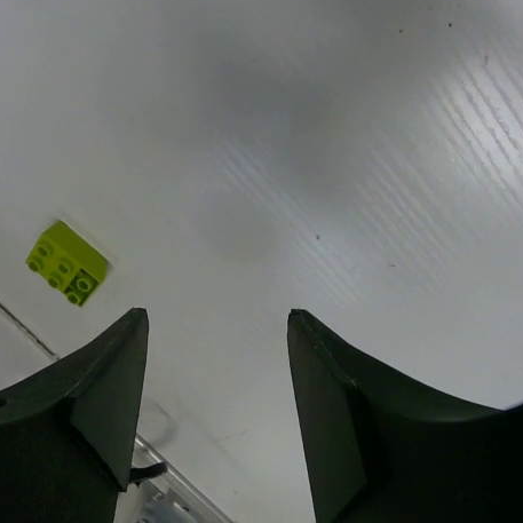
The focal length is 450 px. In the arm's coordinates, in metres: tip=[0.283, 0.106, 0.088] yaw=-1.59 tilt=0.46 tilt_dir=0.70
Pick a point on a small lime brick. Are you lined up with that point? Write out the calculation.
Small lime brick: pixel (70, 264)
Where the gripper would land: (279, 200)
Offset right in the image ≈ -0.124 m
Offset up in the image ≈ -0.051 m
Image right, in the arm's axes = (cos(yaw), sin(yaw)) = (cos(-1.59), sin(-1.59)) = (-0.019, -1.000)
Image up, in the arm's axes = (-sin(yaw), cos(yaw)) = (1.000, -0.019)
Move = offset right * image right + offset up * image up = -0.124 * (-0.019, -1.000) + (-0.051) * (1.000, -0.019) = (-0.049, 0.125) m
Goal = tip + move = (0.283, 0.106) + (-0.049, 0.125) = (0.234, 0.231) m
Distance to move = sqrt((-0.049)^2 + 0.125^2) = 0.134 m
Lined up (within 0.02 m)? 0.134 >= 0.02, so no
